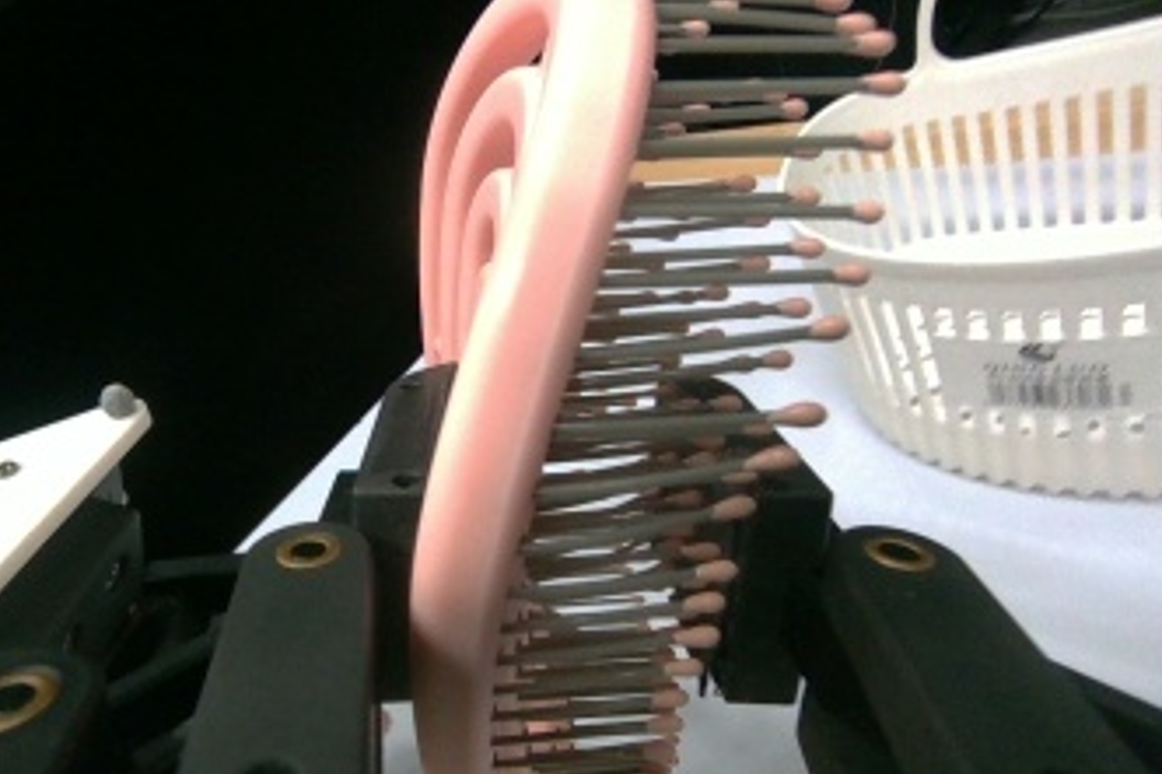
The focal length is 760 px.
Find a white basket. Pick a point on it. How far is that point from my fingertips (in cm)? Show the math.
Where the fingertips would meet: pixel (541, 435), depth ~ 11.2 cm
White basket: pixel (1037, 351), depth ~ 19.9 cm
Forward = object depth - fingertip depth = 19.9 - 11.2 = 8.7 cm
Right of the fingertips ~ 13.8 cm
Down from the fingertips ~ -1.7 cm
Distance = sqrt(forward**2 + right**2 + down**2) = sqrt(8.7**2 + 13.8**2 + (-1.7)**2) = 16.4 cm
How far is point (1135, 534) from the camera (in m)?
0.221
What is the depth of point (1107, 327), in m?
0.185
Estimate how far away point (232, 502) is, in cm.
111.8
